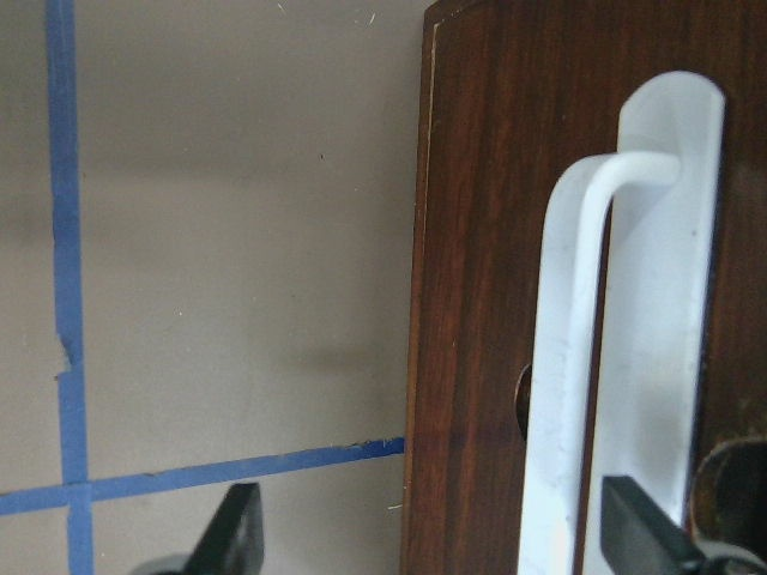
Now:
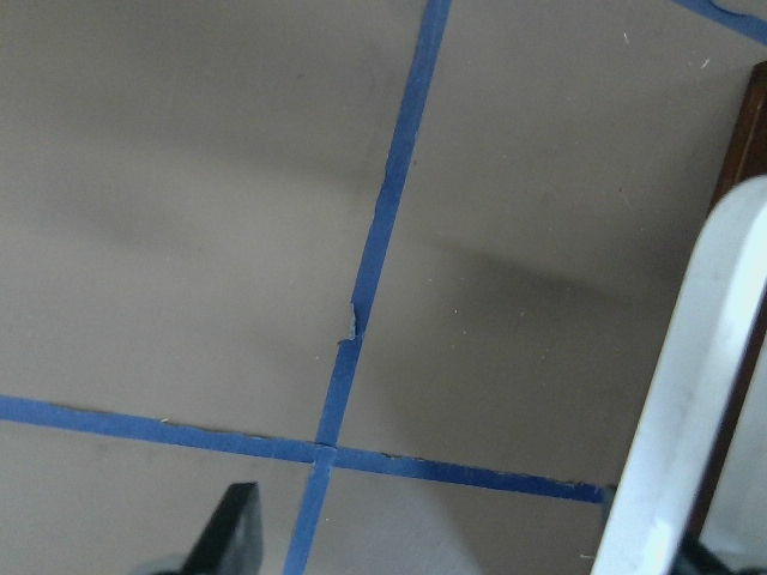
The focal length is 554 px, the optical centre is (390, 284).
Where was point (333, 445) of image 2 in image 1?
[84, 480]
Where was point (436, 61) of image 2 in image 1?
[76, 68]
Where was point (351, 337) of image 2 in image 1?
[68, 368]
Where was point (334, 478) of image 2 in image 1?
[98, 512]
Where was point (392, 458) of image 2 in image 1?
[157, 475]
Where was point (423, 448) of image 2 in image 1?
[188, 456]
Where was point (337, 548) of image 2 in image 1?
out of view
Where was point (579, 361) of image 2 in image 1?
[329, 329]
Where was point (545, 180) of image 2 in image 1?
[238, 164]
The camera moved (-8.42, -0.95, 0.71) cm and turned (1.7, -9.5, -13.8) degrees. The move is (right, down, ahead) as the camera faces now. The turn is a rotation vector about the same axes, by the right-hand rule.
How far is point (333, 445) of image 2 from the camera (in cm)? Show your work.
Same point in image 1: (84, 480)
Lens distortion: small
Corrected for the turn = (84, 480) rotated by (-1.7, 9.5, 13.8) degrees = (156, 419)
Disparity in x = 156 − 333 = -177 px
Pixels from centre = 156 − 390 = -234 px
Depth = (focal length × move right − pixels from centre × move ahead) / disparity = (554 × (-8.42) − (-234) × 0.71) / (-177) = (-4664.68 − (-166.14)) / (-177) = -4498.54 / (-177) = 25.4 cm
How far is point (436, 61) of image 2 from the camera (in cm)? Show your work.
Same point in image 1: (76, 68)
Lens distortion: small
Corrected for the turn = (76, 68) rotated by (-1.7, 9.5, 13.8) degrees = (242, 48)
Disparity in x = 242 − 436 = -194 px
Pixels from centre = 242 − 390 = -148 px
Depth = (focal length × move right − pixels from centre × move ahead) / disparity = (554 × (-8.42) − (-148) × 0.71) / (-194) = (-4664.68 − (-105.08)) / (-194) = -4559.6 / (-194) = 23.5 cm
